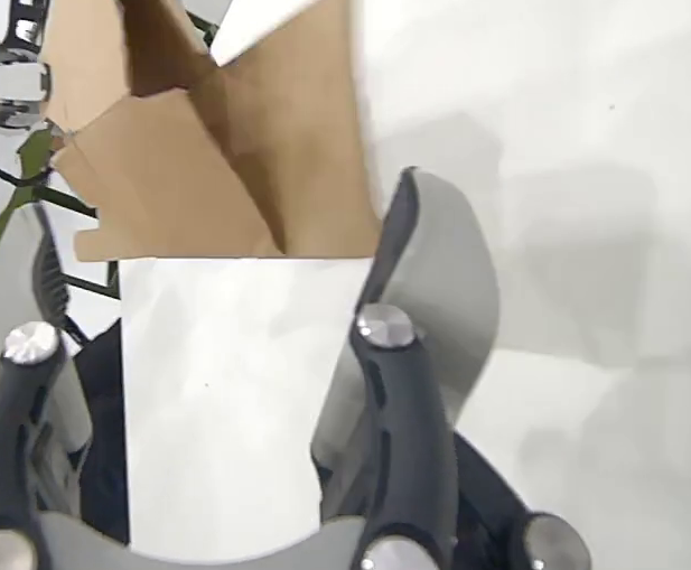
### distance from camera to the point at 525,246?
223 mm

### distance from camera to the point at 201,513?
385 mm

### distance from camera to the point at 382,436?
79 mm

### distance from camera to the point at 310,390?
315 mm

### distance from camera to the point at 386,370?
84 mm

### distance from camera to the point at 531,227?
223 mm

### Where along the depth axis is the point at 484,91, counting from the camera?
257 mm

